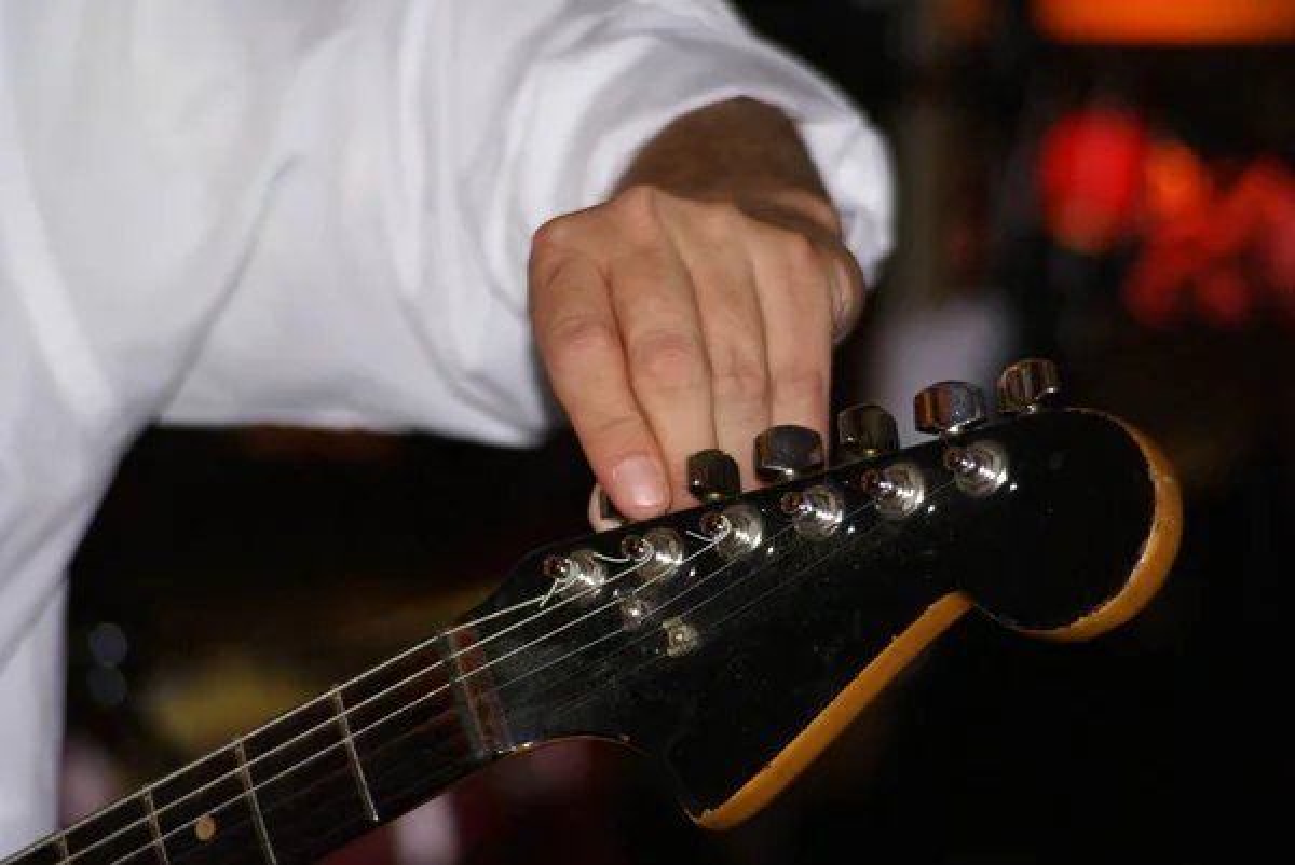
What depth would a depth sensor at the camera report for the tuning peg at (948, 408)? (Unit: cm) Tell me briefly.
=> The tuning peg at (948, 408) lies at roughly 63.7 centimeters from the camera.
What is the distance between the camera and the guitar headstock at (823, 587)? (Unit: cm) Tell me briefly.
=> The guitar headstock at (823, 587) has a depth from the camera of 66.6 centimeters.
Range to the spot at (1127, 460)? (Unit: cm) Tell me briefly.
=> The spot at (1127, 460) sits 60.8 centimeters from the camera.
